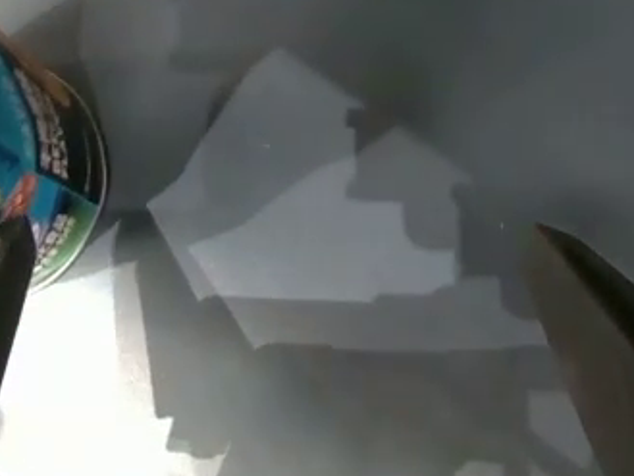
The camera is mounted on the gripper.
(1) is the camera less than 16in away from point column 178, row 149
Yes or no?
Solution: yes
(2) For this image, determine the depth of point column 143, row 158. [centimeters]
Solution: Estimated at 18.1cm.
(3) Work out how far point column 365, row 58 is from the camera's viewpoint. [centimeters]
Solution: Approximately 19.0cm.
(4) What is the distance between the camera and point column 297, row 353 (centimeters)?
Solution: Looks like 17.2cm.
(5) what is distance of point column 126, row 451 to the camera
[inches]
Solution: That's 6.5in.
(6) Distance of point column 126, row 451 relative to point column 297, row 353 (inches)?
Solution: Looks like 2.1in.
